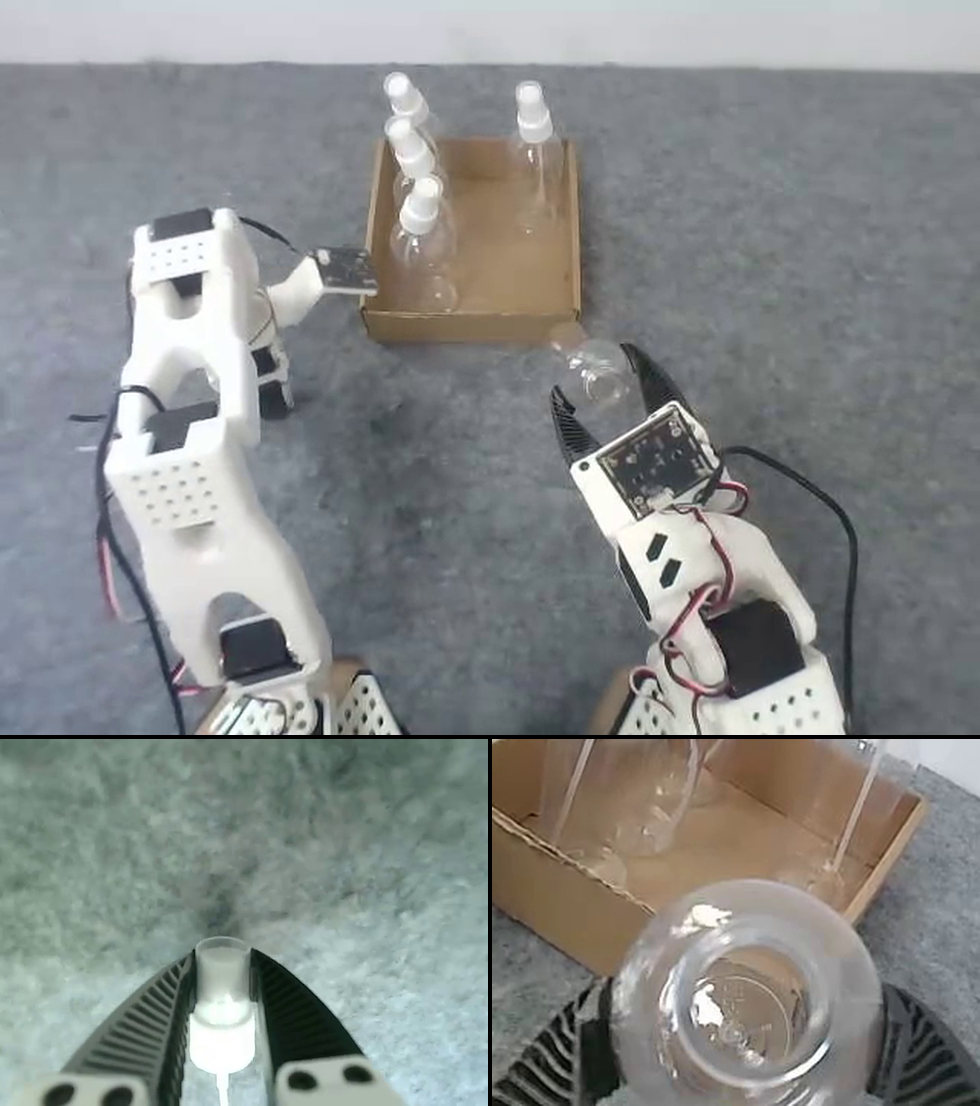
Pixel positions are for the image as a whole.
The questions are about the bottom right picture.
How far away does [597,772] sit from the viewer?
289mm

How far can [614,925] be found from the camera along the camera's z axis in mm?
284

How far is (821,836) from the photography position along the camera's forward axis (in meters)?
0.392

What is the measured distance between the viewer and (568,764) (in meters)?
0.289

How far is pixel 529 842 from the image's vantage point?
0.279 m

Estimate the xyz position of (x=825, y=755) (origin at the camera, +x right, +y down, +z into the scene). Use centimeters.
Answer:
(4.3, -7.9, 34.8)

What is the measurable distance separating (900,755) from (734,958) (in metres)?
0.239

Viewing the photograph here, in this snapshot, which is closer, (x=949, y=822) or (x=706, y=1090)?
(x=706, y=1090)

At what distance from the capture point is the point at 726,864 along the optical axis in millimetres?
380

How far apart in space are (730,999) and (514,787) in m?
0.243

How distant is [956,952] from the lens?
0.378 metres

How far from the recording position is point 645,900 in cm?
34.6

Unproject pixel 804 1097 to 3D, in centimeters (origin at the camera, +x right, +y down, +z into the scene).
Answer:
(1.0, 2.6, 11.4)

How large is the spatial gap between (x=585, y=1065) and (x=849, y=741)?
0.252m

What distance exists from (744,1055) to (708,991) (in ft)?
0.037

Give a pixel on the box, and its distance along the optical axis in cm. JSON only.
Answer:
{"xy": [524, 861], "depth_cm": 28.7}

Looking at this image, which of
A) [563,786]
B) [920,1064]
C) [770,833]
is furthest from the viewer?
[770,833]

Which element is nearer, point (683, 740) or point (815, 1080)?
point (815, 1080)
